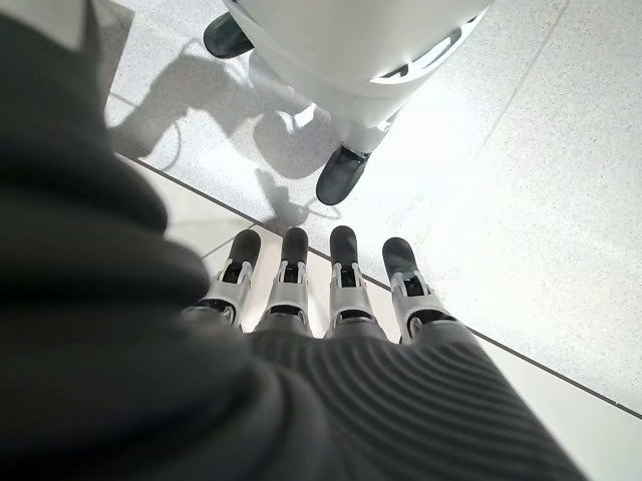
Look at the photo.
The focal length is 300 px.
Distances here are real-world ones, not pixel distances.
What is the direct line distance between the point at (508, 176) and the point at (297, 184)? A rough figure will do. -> My estimate is 37 cm.
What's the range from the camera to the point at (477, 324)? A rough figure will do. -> That's 59 cm.
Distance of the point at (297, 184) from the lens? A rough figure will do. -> It's 59 cm away.
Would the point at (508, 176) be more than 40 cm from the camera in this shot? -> Yes
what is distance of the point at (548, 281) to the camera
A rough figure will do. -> About 55 cm from the camera.
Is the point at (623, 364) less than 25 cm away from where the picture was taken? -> No
